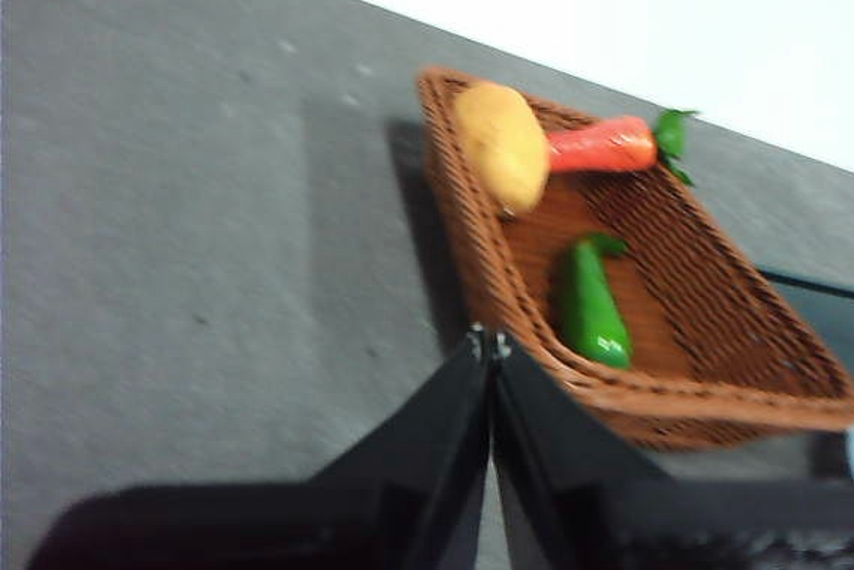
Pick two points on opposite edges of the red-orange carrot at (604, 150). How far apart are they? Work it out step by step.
Physical size ≈ 3.7 cm
Edge pixels: (601, 120), (607, 171)
Size in the image = sqrt((607 - 601)^2 + (171 - 120)^2) = 51 px
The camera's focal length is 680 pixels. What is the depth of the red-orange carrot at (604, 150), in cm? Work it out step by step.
Depth = focal length * physical size / size in the image = 680 * 3.7 / 51 = 49.3 cm
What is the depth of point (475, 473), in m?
0.11
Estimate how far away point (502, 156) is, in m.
0.39
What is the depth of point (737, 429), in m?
0.33
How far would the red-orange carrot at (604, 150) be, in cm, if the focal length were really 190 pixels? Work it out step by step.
Depth = focal length * physical size / size in the image = 190 * 3.7 / 51 = 13.8 cm
